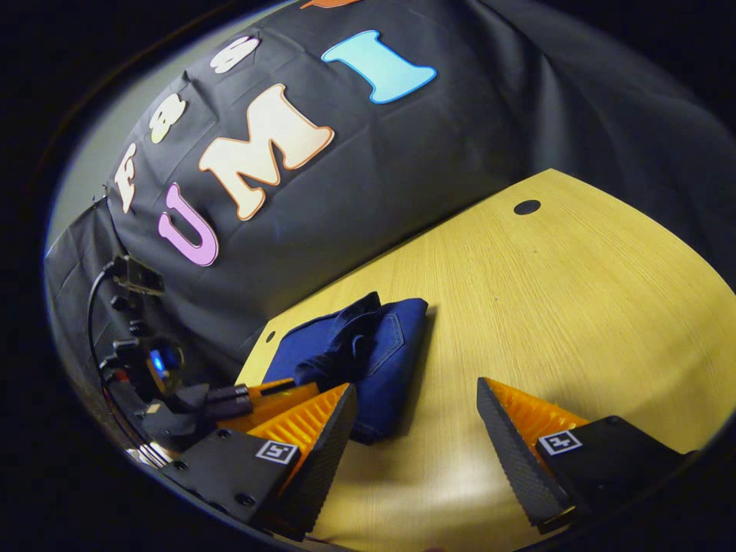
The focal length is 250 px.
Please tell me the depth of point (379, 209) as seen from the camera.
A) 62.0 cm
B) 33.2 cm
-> A
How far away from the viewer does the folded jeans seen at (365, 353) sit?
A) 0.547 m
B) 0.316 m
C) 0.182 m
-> B
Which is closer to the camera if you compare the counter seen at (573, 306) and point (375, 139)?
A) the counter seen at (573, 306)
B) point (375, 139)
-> A
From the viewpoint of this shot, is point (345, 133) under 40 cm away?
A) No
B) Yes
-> A
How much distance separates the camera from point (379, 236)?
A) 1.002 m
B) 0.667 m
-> B
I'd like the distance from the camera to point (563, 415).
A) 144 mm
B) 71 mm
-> B
